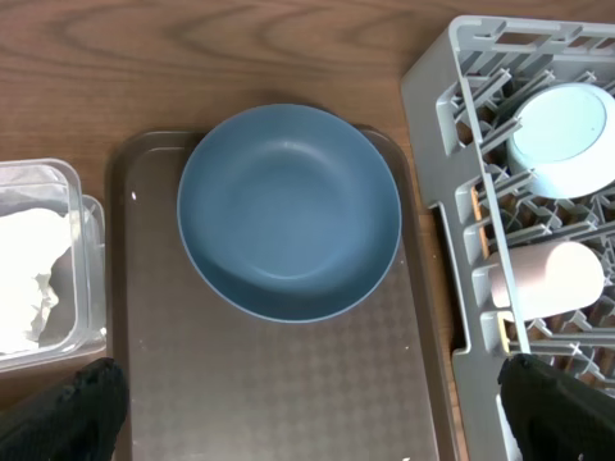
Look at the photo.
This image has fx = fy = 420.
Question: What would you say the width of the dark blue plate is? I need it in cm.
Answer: approximately 20.0 cm

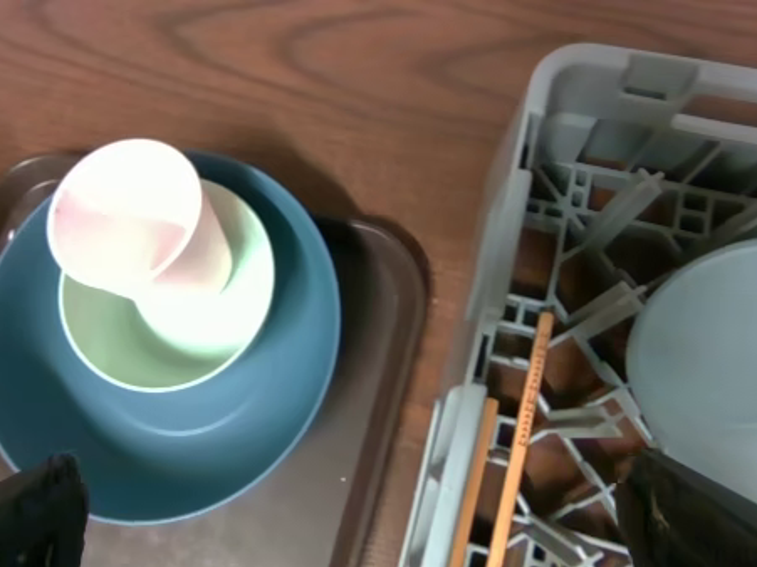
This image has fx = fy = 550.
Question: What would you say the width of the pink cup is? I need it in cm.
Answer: approximately 8.0 cm

